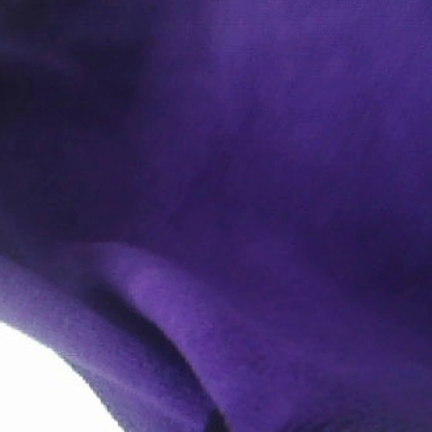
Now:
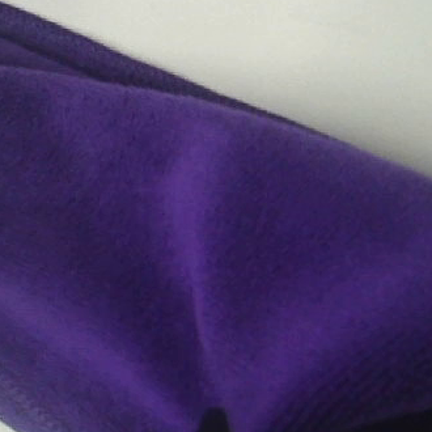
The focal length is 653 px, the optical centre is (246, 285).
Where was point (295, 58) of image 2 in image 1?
out of view
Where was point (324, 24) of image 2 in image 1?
out of view
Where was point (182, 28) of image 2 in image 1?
out of view
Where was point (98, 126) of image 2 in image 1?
out of view
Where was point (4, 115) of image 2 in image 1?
out of view
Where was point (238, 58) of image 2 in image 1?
out of view
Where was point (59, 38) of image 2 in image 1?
out of view
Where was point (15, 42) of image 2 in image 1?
out of view
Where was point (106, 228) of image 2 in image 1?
out of view
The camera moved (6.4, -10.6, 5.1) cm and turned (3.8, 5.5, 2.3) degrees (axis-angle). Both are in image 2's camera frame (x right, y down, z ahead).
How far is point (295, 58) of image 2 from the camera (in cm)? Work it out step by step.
Same point in image 1: out of view, so can't triangulate
Depth by eye ≈ 16.3 cm
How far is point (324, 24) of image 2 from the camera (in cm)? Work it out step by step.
Same point in image 1: out of view, so can't triangulate
Depth by eye ≈ 16.0 cm
